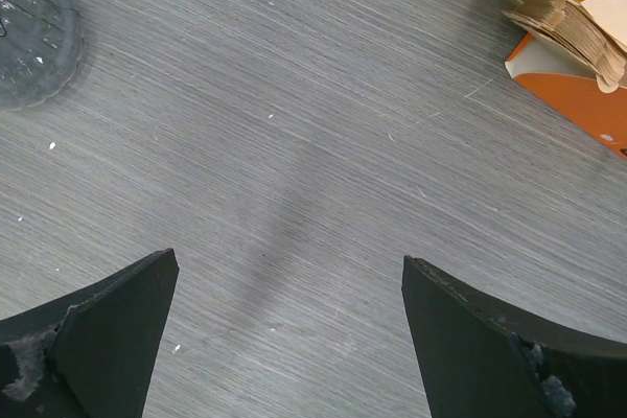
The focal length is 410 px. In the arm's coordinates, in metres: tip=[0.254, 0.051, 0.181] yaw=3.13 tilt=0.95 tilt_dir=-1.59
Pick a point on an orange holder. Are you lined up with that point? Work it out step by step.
Orange holder: pixel (575, 85)
Spot straight below the gripper: (290, 255)
Offset right in the image: about 0.189 m
Offset up in the image: about 0.114 m
Image right, in the arm's axes = (cos(yaw), sin(yaw)) = (cos(3.13), sin(3.13)) = (-1.000, 0.012)
Image up, in the arm's axes = (-sin(yaw), cos(yaw)) = (-0.012, -1.000)
Move = offset right * image right + offset up * image up = 0.189 * (-1.000, 0.012) + 0.114 * (-0.012, -1.000) = (-0.190, -0.112) m
Target = tip + move = (0.254, 0.051) + (-0.190, -0.112) = (0.064, -0.061) m
Distance to move = sqrt((-0.190)^2 + (-0.112)^2) = 0.221 m
Lined up (within 0.02 m)? 0.221 >= 0.02, so no
